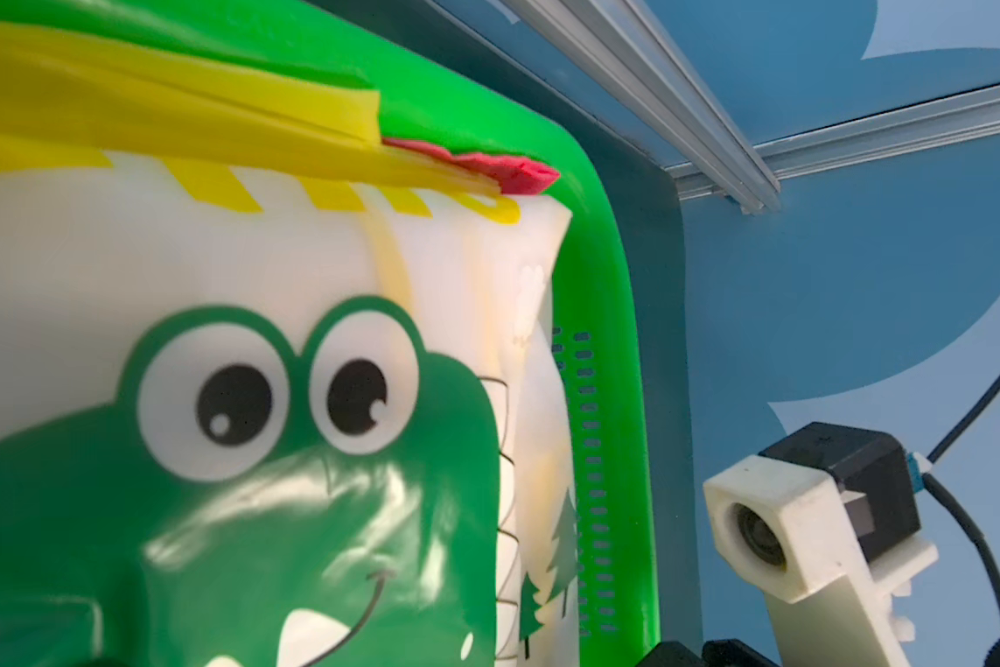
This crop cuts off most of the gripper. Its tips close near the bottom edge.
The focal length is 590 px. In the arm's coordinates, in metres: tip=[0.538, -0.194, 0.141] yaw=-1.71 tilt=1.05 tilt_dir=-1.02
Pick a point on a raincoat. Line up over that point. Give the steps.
Raincoat: pixel (257, 516)
Where the gripper would land: (320, 622)
Offset right in the picture: about -0.015 m
Offset up in the picture: about 0.021 m
Picture right, in the arm's axes = (cos(yaw), sin(yaw)) = (cos(-1.71), sin(-1.71)) = (-0.139, -0.990)
Picture up, in the arm's axes = (-sin(yaw), cos(yaw)) = (0.990, -0.139)
Move = offset right * picture right + offset up * picture up = -0.015 * (-0.139, -0.990) + 0.021 * (0.990, -0.139) = (0.023, 0.012) m
New position = tip + move = (0.538, -0.194) + (0.023, 0.012) = (0.561, -0.182) m
Distance to move = sqrt(0.023^2 + 0.012^2) = 0.026 m
Lined up before the move (within 0.02 m)? 0.026 >= 0.02, so no
